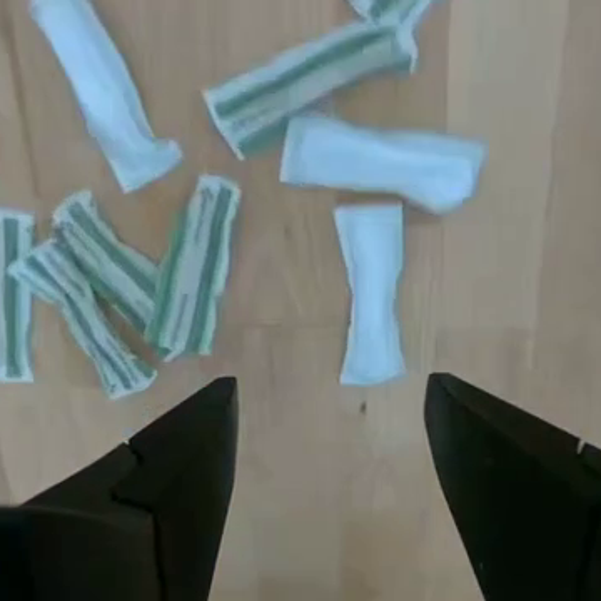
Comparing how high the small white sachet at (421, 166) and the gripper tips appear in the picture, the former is higher.
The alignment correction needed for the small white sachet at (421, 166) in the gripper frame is 5.3 cm to the right and 2.9 cm up.
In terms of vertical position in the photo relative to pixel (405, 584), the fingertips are further up.
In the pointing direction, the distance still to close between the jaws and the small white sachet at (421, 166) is 14.8 cm.
